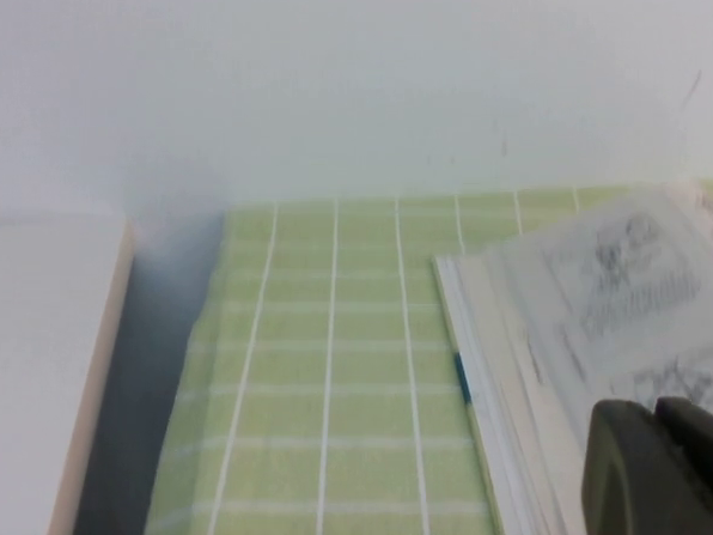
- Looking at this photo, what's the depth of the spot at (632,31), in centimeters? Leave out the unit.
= 55.3
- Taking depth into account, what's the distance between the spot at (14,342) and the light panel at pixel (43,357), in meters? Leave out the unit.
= 0.030
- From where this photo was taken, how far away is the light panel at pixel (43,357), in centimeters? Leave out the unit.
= 47.9
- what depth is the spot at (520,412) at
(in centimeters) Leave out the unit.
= 40.5
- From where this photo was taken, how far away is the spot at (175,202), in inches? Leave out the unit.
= 24.2
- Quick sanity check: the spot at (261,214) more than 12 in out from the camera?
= Yes
